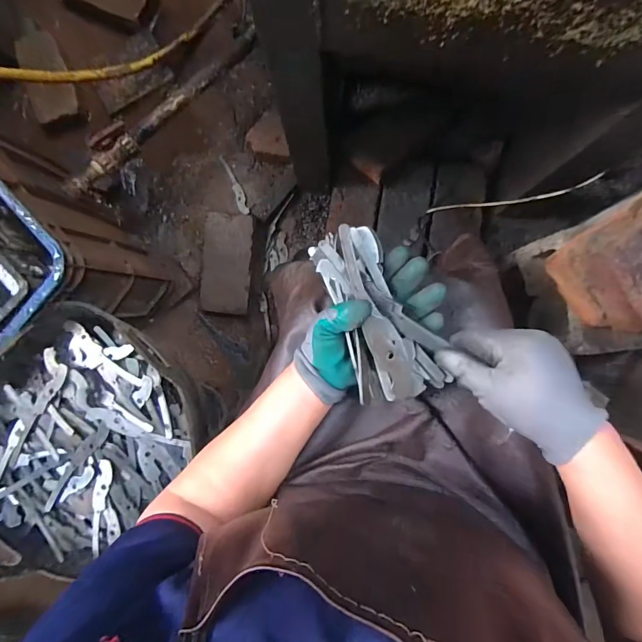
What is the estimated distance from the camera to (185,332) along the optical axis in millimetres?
917

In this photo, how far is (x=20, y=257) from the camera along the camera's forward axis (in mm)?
678

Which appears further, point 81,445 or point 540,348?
point 81,445

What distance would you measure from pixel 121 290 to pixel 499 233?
32.73 inches

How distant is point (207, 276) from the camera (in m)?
0.879

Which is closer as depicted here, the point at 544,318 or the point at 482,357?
the point at 482,357

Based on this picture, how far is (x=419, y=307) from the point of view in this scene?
0.363 meters

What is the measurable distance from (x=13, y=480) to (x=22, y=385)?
15.4cm

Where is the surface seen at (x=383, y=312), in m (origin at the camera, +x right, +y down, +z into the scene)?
(0.060, -0.008, 0.356)

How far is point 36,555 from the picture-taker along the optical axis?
621 millimetres

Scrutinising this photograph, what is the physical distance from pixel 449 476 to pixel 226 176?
0.851 m

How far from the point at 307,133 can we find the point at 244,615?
0.827m

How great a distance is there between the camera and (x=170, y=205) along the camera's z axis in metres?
0.970

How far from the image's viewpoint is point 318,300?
0.420m

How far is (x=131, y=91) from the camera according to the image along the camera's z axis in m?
0.991

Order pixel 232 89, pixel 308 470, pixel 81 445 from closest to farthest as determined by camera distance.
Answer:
pixel 308 470 → pixel 81 445 → pixel 232 89

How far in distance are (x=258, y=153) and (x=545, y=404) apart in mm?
872

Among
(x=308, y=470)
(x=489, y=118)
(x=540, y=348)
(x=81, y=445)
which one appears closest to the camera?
(x=540, y=348)

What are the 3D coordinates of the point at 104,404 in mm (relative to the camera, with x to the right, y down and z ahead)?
(-358, 139, 606)

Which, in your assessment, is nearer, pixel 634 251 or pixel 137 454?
pixel 634 251

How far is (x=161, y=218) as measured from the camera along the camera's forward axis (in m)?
0.968

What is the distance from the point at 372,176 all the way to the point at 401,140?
12.8 cm

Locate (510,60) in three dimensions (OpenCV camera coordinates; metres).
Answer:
(0.386, -0.531, 0.748)
